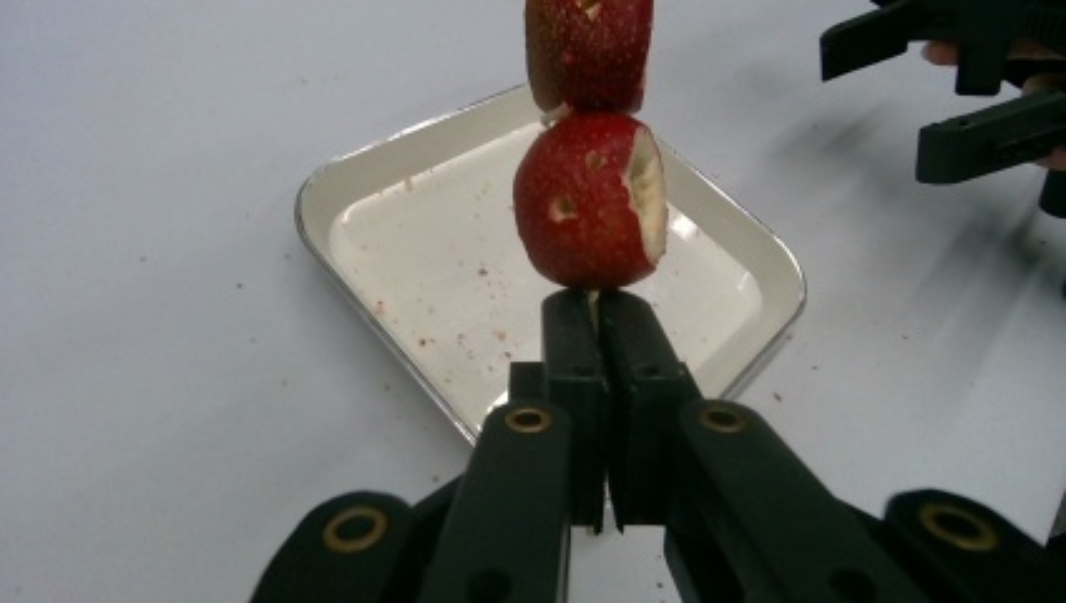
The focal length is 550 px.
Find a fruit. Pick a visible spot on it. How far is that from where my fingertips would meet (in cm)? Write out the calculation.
Where the fingertips would meet: at (580, 337), depth ≈ 11.4 cm
Fruit: at (589, 187), depth ≈ 8.8 cm
Ahead = object depth − fingertip depth = 8.8 − 11.4 = -2.6 cm
Right of the fingertips ≈ -0.1 cm
Down from the fingertips ≈ -2.6 cm
Distance = √(ahead² + right² + down²) = √((-2.6)² + (-0.1)² + (-2.6)²) = 3.7 cm
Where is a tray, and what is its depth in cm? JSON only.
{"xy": [406, 217], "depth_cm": 20.7}
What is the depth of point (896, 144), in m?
0.316
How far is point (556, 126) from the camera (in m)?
0.093
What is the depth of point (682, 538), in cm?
7.2
